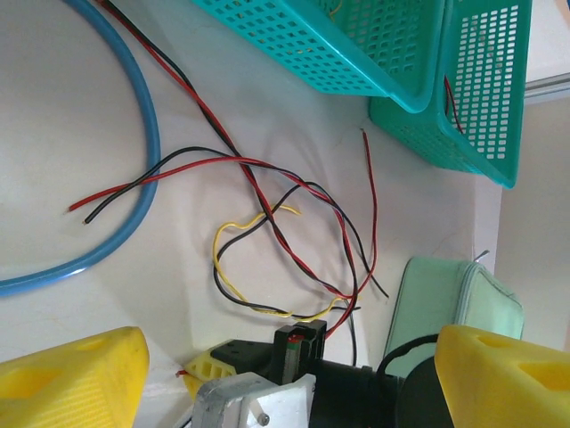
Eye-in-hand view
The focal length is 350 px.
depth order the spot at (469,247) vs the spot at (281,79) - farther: the spot at (469,247)
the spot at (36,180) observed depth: 20.8 cm
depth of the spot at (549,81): 80.3 cm
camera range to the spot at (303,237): 35.8 cm
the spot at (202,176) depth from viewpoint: 28.1 cm
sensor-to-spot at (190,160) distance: 27.4 cm
